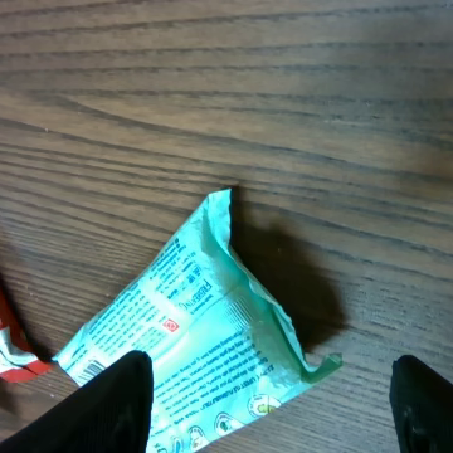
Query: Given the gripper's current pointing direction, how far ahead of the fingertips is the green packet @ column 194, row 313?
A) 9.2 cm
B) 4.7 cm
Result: B)
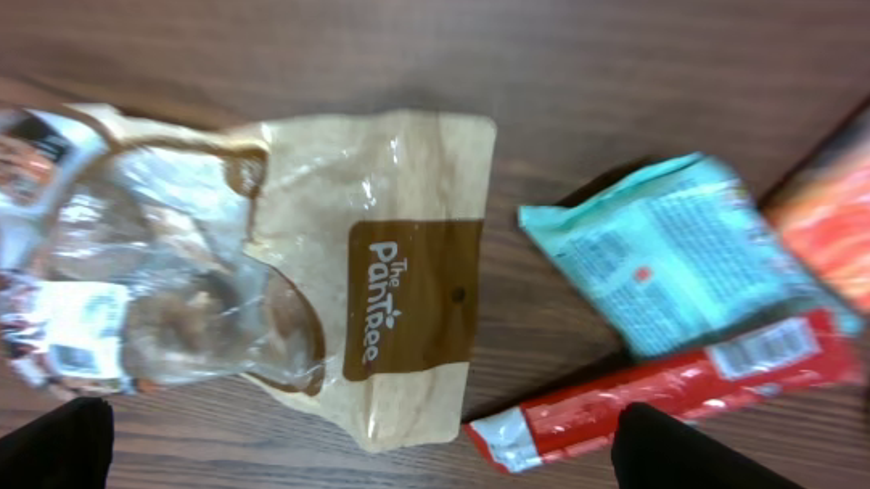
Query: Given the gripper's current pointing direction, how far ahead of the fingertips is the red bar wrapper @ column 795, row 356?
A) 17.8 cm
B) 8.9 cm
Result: B)
